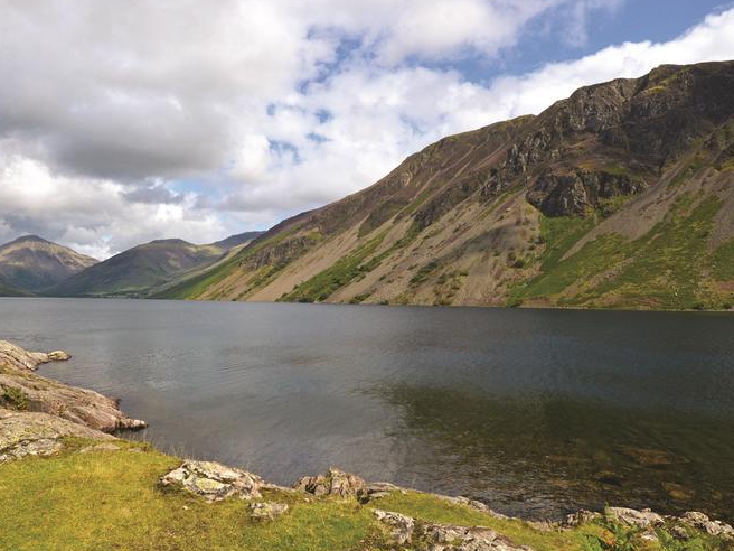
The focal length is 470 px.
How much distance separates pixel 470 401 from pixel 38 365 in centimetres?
6259

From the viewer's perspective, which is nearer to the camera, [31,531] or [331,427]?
[31,531]

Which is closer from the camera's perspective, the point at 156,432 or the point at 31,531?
the point at 31,531

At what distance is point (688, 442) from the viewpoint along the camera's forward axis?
3805 cm

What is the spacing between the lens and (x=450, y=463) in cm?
3409

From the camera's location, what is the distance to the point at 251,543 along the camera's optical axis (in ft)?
47.8

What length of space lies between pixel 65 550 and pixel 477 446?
30.2m

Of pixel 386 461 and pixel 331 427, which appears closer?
pixel 386 461

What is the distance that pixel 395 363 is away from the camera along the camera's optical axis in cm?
7373

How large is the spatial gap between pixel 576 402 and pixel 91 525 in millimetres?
46232

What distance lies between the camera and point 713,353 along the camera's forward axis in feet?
243

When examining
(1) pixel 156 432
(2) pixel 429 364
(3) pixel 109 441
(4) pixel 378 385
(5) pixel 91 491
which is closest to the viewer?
(5) pixel 91 491

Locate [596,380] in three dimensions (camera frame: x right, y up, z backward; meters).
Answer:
(27.66, -12.83, -58.94)

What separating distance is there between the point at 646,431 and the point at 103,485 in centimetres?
4057

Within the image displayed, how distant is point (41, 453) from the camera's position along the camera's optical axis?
1993 cm

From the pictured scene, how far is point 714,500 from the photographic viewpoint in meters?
28.8

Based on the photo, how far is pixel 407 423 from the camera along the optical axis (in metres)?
43.1

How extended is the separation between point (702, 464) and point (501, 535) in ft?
87.9

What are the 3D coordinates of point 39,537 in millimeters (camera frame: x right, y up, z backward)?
(-9772, -7816, -13721)

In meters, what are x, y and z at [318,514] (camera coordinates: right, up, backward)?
(-1.76, -8.40, -16.61)

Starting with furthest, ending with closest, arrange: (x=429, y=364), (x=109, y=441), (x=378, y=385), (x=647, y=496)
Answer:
(x=429, y=364) > (x=378, y=385) > (x=647, y=496) > (x=109, y=441)

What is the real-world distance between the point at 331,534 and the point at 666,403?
45541mm

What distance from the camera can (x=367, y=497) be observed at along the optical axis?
870 inches
